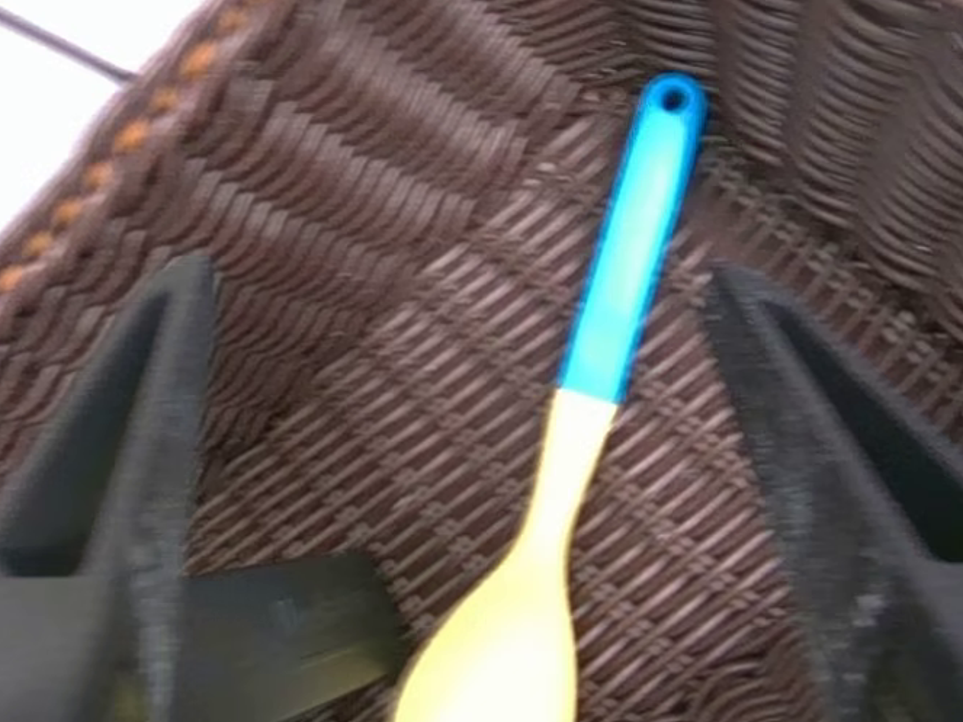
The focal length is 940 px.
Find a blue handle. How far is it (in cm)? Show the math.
Pixel: (674, 105)
Edge pixels: (589, 393), (682, 76)
Apparent size = sqrt((682 - 589)^2 + (393 - 76)^2) = 330 px
Actual size: about 7.8 cm
Distance = focal length * actual size / apparent size = 940 * 7.8 / 330 = 22.2 cm
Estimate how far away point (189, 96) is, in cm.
17.5
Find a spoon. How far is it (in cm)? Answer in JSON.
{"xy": [487, 686], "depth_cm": 22.0}
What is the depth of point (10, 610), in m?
0.076
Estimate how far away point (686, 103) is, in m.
0.223
